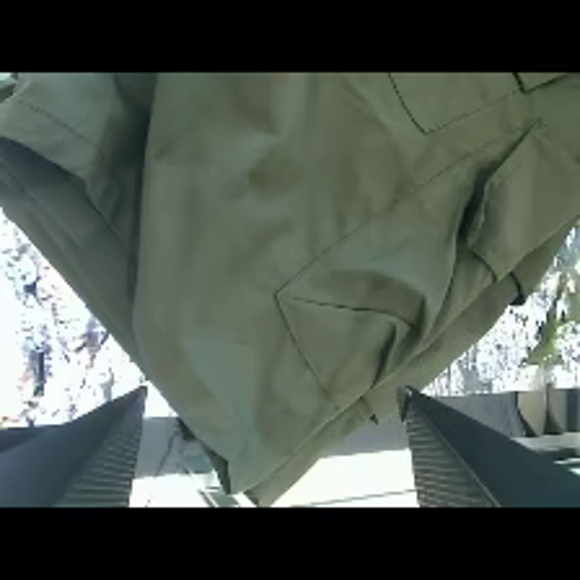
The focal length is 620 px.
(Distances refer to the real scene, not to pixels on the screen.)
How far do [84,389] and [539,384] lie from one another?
30.5cm

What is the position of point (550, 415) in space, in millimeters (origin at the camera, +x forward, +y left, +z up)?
(436, -196, -81)

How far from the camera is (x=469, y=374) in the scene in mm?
417

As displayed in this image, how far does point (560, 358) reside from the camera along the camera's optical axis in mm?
440

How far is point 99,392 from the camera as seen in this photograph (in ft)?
1.140

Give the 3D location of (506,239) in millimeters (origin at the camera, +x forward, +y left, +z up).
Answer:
(363, -137, 35)

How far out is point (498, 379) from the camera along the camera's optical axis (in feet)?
1.392

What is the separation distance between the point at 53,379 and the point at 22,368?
1.7cm

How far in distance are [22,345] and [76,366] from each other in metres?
0.031

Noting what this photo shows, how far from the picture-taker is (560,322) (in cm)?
43.8

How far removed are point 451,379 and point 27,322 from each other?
266mm

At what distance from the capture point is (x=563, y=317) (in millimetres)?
438

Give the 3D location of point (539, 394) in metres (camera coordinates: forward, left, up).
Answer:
(0.434, -0.188, -0.066)

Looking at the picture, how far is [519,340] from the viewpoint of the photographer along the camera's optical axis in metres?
0.429

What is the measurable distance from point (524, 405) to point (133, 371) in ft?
0.874

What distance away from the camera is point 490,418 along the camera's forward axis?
42.1 centimetres

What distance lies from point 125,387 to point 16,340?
63 mm

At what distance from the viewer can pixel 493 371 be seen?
0.423 m
